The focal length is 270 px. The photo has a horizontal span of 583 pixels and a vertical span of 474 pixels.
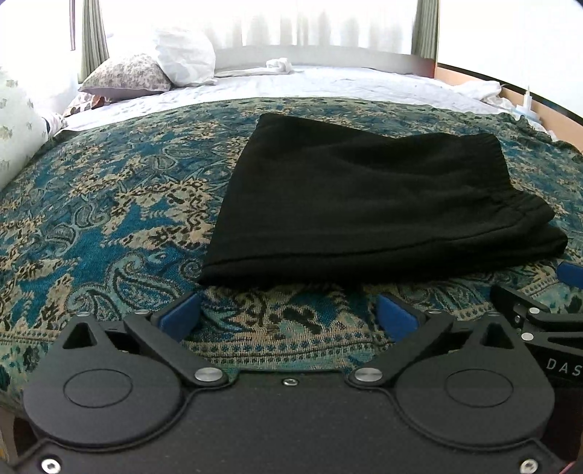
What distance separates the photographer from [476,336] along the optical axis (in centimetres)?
6.7

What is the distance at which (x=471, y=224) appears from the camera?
0.624 feet

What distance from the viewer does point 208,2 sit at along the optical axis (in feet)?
3.836

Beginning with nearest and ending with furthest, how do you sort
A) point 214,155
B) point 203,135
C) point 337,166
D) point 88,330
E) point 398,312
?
1. point 88,330
2. point 398,312
3. point 337,166
4. point 214,155
5. point 203,135

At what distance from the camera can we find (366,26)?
136.3cm

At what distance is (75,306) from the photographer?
14.0cm

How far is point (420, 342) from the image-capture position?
7.1 centimetres

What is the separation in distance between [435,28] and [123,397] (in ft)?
6.844

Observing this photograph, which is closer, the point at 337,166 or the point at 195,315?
the point at 195,315

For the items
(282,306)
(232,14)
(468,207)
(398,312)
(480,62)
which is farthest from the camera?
(232,14)

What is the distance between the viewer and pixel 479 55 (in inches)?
38.38

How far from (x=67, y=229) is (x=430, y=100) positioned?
94.4 centimetres

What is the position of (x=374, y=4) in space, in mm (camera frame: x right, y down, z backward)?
(550, -1474, -1262)

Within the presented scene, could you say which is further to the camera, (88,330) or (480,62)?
(480,62)

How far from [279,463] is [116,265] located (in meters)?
0.190

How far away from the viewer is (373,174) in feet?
0.794

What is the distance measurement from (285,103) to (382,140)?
0.358 m

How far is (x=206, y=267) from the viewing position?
0.516 feet

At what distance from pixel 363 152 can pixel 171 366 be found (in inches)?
10.36

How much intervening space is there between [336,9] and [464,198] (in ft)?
5.712

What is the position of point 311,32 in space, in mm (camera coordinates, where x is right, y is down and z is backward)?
(131, -1230, -1369)

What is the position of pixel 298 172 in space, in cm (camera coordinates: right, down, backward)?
(0.8, -5.3, -24.8)

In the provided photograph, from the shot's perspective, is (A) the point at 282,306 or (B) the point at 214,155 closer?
(A) the point at 282,306
